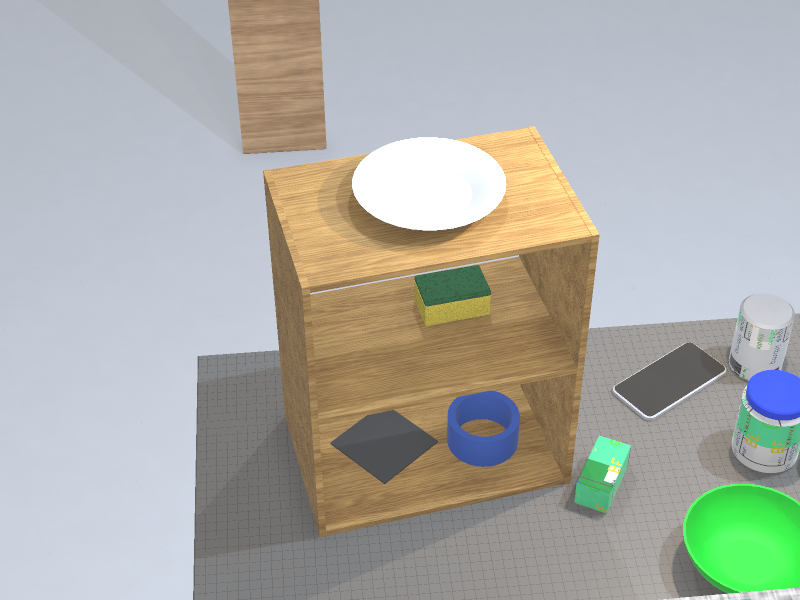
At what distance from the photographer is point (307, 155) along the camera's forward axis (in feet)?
12.70

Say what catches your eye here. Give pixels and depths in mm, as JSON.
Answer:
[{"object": "sponge", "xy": [452, 295], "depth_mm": 1697}, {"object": "plate", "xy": [429, 183], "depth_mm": 1586}]

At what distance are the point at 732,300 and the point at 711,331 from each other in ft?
4.72

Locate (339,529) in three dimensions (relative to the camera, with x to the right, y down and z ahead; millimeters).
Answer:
(-77, 290, 1738)

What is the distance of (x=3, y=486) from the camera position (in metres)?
2.97

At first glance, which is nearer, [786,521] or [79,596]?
[786,521]

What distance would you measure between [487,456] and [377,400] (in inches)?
9.62

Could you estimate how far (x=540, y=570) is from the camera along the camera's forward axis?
1697mm

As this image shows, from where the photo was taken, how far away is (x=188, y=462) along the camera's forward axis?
3.02 m

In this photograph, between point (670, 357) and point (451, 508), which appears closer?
point (451, 508)

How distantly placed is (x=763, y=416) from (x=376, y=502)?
19.94 inches

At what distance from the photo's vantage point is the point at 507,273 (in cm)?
178.7

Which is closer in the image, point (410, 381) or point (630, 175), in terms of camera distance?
point (410, 381)

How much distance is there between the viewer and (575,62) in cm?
422.2

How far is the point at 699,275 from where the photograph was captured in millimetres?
3476

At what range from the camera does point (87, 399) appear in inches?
124.58

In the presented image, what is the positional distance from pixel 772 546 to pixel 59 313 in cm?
213.5

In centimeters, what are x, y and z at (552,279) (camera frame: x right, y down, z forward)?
(18.8, -2.5, 168.9)
